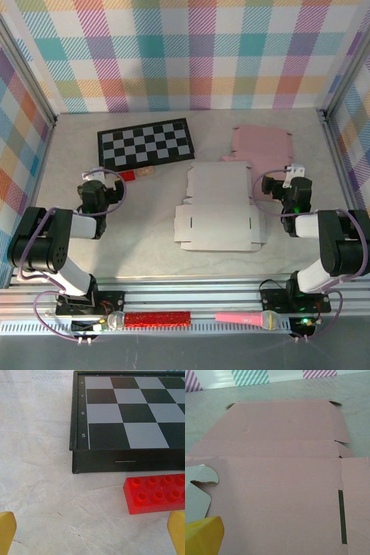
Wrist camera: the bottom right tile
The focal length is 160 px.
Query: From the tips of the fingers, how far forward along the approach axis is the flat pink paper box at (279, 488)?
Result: About 0.070 meters along the axis.
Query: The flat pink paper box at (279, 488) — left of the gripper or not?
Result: yes
